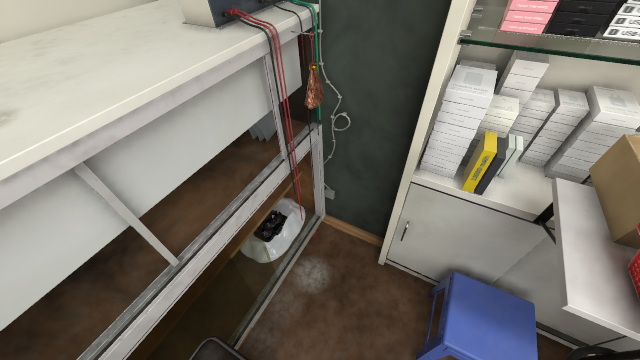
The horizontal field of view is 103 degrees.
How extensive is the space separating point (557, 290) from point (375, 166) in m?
0.75

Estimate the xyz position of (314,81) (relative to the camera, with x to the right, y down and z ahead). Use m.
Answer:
(-0.015, -0.268, 0.692)

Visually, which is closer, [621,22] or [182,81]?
[182,81]

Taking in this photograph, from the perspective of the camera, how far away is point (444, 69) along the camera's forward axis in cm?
57.4

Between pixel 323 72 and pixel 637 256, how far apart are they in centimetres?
85.9

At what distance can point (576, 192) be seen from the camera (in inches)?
22.39

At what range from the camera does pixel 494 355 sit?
2.607 feet

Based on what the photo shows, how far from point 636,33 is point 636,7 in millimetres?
49

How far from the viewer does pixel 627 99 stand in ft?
2.15

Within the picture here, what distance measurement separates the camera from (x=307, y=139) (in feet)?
3.02

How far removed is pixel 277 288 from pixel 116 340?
70.8cm

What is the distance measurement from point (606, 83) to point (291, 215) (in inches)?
46.72

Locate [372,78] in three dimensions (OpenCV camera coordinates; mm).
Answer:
(169, -328, 821)

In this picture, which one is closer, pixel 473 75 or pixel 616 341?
pixel 473 75

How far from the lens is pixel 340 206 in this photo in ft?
4.56

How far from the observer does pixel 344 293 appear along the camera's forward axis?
121.0 centimetres

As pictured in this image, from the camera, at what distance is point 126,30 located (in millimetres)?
599

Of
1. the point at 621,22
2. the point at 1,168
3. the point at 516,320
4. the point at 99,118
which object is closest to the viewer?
the point at 1,168

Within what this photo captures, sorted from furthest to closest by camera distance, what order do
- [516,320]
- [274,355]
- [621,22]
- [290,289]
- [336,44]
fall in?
[290,289] → [274,355] → [516,320] → [336,44] → [621,22]

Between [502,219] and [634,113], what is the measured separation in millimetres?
379

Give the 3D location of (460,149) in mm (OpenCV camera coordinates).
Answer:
(398, -86, 721)

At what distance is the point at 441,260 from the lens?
1037 millimetres

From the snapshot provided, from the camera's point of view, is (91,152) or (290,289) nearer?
(91,152)
